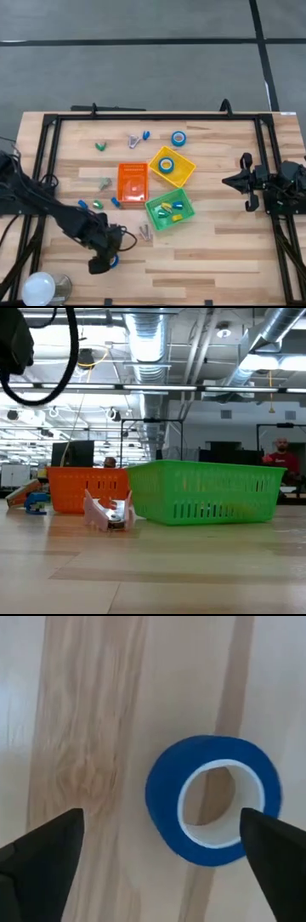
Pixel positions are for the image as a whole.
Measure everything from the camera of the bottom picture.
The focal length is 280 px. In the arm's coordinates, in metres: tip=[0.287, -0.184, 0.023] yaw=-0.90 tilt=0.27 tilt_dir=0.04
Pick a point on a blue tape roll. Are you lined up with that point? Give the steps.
Blue tape roll: at (164, 810)
Spot straight below the gripper: (153, 806)
Error right in the image ≈ 0.004 m
Error up in the image ≈ -0.001 m
Image right, in the arm's axes = (cos(yaw), sin(yaw)) = (cos(-0.90), sin(-0.90)) = (0.622, -0.783)
Image up, in the arm's axes = (-sin(yaw), cos(yaw)) = (0.783, 0.622)
Move = error right × image right + error up × image up = 0.004 × (0.622, -0.783) + (-0.001) × (0.783, 0.622) = (0.002, -0.004) m
Goal = tip + move = (0.287, -0.184) + (0.002, -0.004) = (0.289, -0.188) m
Distance to move = √(0.002² + (-0.004)²) = 0.004 m
Lined up (within 0.02 m)? 0.004 < 0.02, so yes
